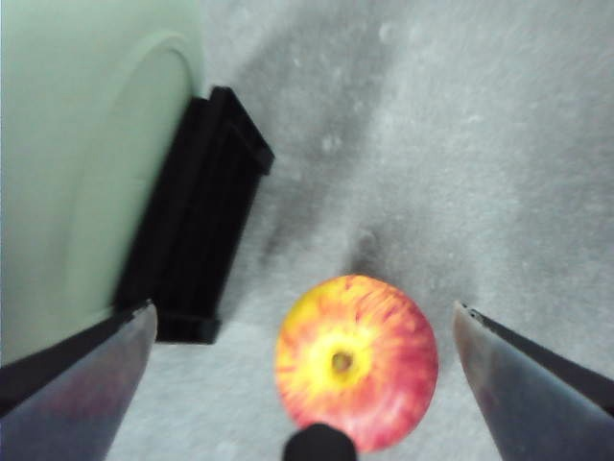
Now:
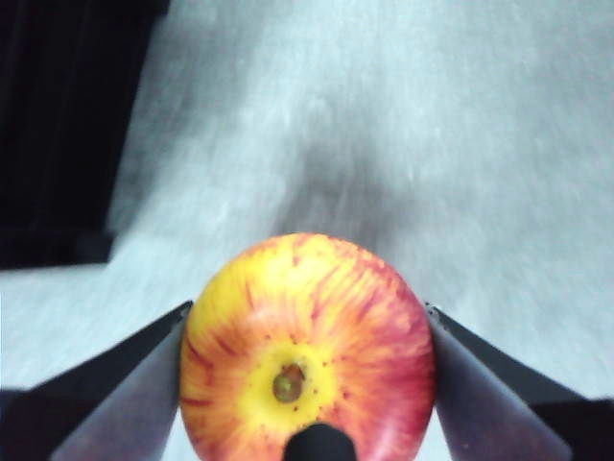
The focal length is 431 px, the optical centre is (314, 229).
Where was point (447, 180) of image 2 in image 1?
[461, 291]
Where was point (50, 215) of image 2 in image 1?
[193, 306]
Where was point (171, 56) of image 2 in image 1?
[268, 201]
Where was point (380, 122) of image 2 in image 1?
[411, 248]
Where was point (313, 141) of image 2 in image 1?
[363, 260]
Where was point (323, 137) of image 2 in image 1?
[371, 258]
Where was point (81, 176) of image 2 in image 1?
[211, 281]
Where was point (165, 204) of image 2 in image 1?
[257, 301]
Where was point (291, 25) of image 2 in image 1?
[350, 183]
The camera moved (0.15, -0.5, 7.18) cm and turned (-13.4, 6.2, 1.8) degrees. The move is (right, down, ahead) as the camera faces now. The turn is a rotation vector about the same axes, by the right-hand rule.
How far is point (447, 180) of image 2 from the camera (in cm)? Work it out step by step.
In image 1: (461, 291)
Lens distortion: small
Without the rotation = (461, 291) rotated by (13.4, -6.2, -1.8) degrees = (410, 185)
Parallax in x = 410 - 447 = -37 px
Pixels from centre = 410 - 314 = 96 px
Depth = (focal length · move right - pixels from centre · move ahead) / parallax = (431 · 0.15 - 96 · 7.18) / (-37) = (64.65 - 689.28) / (-37) = -624.63 / (-37) = 16.9 cm
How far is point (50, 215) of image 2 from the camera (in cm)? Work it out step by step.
In image 1: (193, 306)
Lens distortion: small
Without the rotation = (193, 306) rotated by (13.4, -6.2, -1.8) degrees = (144, 210)
Parallax in x = 144 - 50 = 94 px
Pixels from centre = 144 - 314 = -170 px
Depth = (focal length · move right - pixels from centre · move ahead) / parallax = (431 · 0.15 - (-170) · 7.18) / 94 = (64.65 - (-1220.6)) / 94 = 1285.25 / 94 = 13.7 cm
